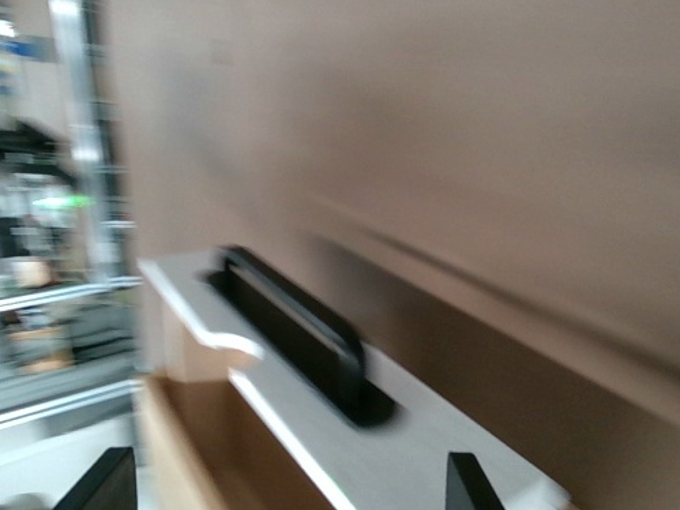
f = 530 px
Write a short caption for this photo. Open drawer with a black handle
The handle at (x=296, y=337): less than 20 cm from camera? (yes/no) No
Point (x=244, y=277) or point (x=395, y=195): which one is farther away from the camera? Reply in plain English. Point (x=395, y=195) is deeper.
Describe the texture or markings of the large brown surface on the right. It looks smooth and mostly plain, with soft shadows and a long slanting ledge or groove.
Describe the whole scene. A drawer with a pale front and a black bar handle stands open beside a large brownish surface. The tips of two dark gripper fingers show at the bottom edge. On the left is a blurry, cluttered background with metal framing.
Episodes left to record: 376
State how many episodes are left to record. 376 episodes
